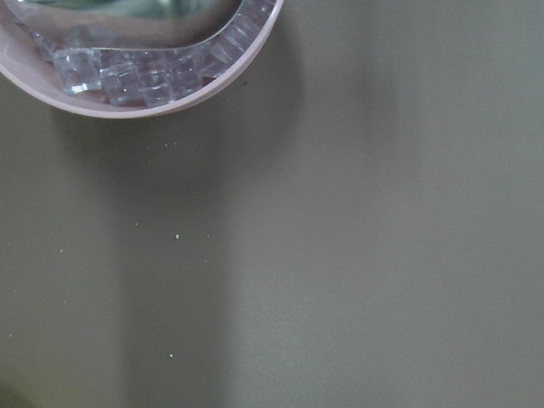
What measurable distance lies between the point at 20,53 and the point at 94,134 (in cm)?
8.3

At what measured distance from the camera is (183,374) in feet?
1.070

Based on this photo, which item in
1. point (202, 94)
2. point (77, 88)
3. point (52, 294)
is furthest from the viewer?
point (52, 294)

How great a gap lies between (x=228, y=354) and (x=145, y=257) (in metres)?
0.104

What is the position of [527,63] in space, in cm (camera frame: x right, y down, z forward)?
(19.4, -10.7, 29.9)

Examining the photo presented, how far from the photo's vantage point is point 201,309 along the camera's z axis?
0.323 meters

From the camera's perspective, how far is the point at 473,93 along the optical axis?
30.2cm

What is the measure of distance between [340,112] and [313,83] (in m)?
0.031

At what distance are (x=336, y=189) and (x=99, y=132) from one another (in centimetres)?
19.8

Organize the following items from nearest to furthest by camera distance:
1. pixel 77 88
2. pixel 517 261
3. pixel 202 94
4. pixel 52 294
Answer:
pixel 202 94, pixel 77 88, pixel 517 261, pixel 52 294

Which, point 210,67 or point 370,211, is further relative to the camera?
point 370,211

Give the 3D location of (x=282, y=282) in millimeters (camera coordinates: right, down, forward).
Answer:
(8, 65, 318)

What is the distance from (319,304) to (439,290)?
0.312ft

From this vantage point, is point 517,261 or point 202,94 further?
point 517,261

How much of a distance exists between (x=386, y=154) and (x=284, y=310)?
0.149 metres

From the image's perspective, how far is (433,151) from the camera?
0.306 m

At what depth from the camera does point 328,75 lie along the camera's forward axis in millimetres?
308

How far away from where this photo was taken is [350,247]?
31.3cm

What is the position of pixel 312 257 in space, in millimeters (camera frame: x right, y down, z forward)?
(32, 44, 315)

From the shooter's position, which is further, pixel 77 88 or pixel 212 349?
pixel 212 349

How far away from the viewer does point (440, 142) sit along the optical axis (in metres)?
0.306

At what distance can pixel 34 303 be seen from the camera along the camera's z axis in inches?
13.02

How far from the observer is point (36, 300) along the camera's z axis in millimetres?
331
